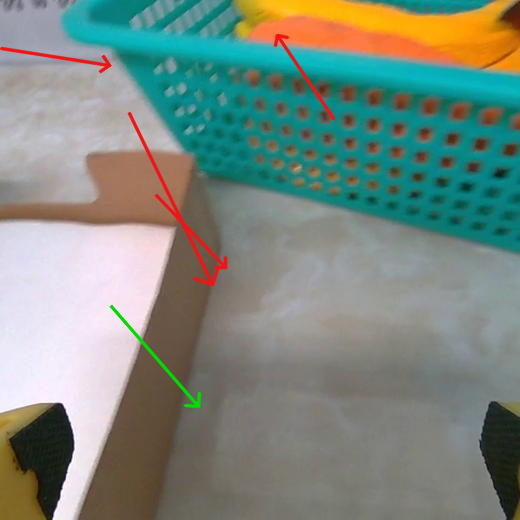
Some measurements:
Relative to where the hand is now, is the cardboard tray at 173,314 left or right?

Left.

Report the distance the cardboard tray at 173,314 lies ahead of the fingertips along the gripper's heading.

7.9 cm.

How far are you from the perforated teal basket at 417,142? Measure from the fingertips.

12.9 cm.

